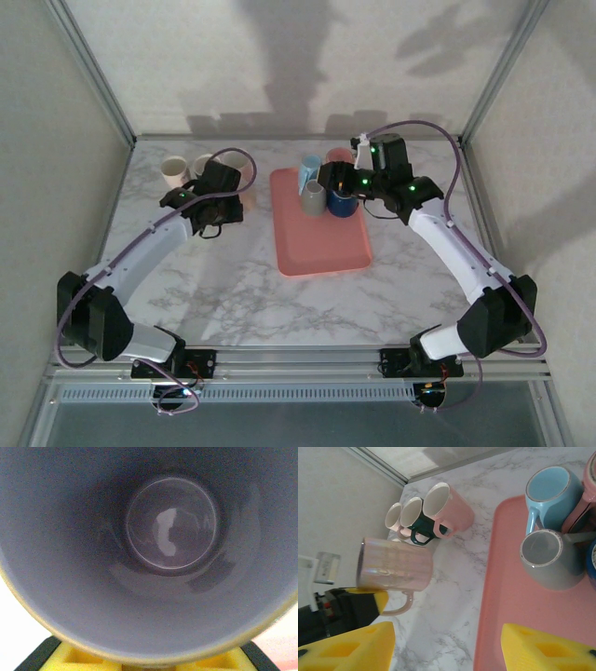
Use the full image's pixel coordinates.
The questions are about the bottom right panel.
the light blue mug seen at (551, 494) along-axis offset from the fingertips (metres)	0.19
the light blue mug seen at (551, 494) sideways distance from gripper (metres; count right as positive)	0.14
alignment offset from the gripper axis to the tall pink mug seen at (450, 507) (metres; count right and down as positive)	0.00, -0.01
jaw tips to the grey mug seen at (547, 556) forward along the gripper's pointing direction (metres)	0.14
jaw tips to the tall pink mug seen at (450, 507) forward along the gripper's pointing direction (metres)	0.33
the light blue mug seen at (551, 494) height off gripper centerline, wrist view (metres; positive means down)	-0.05
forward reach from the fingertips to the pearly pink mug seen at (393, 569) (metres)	0.18
